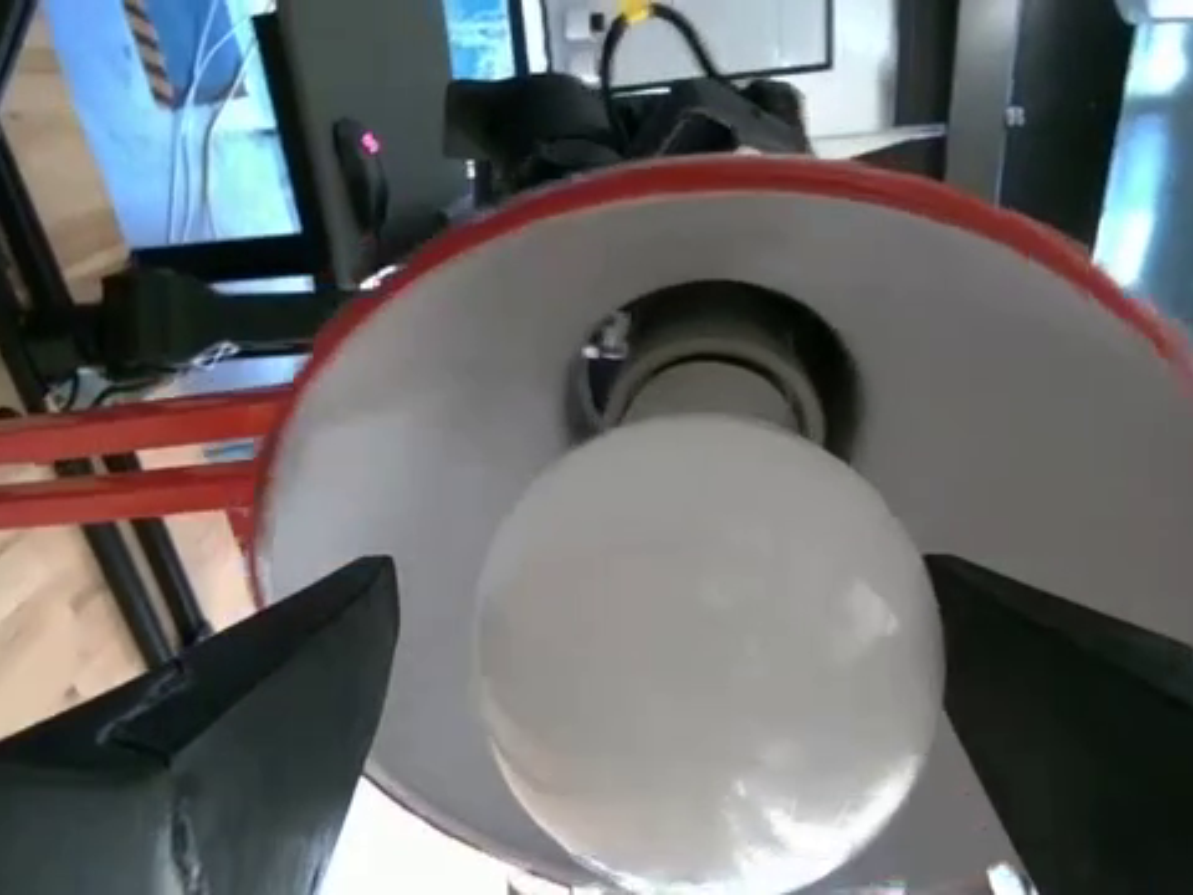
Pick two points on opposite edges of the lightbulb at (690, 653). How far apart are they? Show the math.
Actual size: about 5.2 cm
Endpoints: (478, 653), (940, 653)
Size in the image = 940 - 478 = 462 px
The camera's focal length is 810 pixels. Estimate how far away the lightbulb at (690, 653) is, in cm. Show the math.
Depth = focal length * actual size / size in the image = 810 * 5.2 / 462 = 9.1 cm
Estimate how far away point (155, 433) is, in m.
0.208
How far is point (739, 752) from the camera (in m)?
0.086
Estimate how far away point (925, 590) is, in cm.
9.2
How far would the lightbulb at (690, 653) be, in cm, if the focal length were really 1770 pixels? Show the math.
Depth = focal length * actual size / size in the image = 1770 * 5.2 / 462 = 19.9 cm
